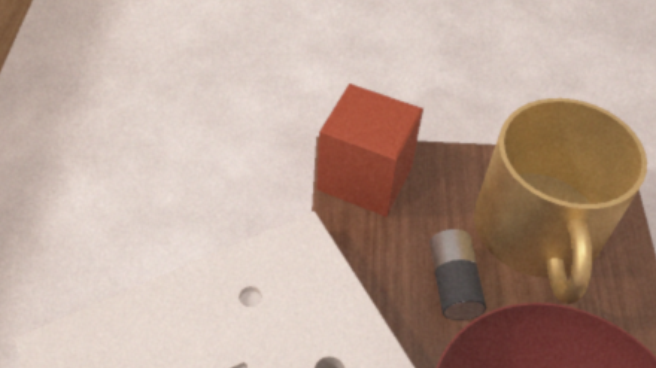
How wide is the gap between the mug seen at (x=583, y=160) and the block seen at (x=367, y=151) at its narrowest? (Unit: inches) 2
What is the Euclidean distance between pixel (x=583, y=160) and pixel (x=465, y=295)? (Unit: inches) 5
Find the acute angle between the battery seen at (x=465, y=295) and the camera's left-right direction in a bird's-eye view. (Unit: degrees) 85
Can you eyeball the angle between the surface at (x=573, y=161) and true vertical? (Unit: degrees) 0
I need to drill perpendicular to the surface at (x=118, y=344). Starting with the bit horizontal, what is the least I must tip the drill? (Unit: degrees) 90
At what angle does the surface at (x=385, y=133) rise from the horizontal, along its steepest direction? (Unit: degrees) 0
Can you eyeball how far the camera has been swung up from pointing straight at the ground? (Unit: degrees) 37
